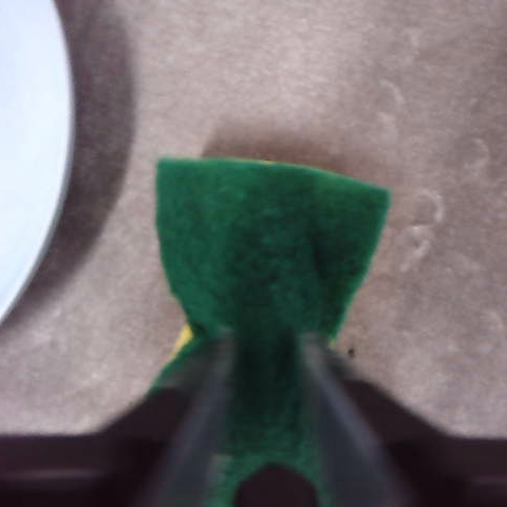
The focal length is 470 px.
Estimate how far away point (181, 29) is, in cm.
16.7
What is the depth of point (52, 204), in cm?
14.6
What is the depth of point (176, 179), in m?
0.135
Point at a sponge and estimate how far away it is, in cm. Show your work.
Position in the image: (270, 242)
Edge pixels: (273, 163), (273, 463)
Apparent size = 463 − 163 = 300 px
True size ≈ 8.3 cm
Distance from the camera = focal length × true size ÷ apparent size = 470 × 8.3 ÷ 300 = 13.0 cm
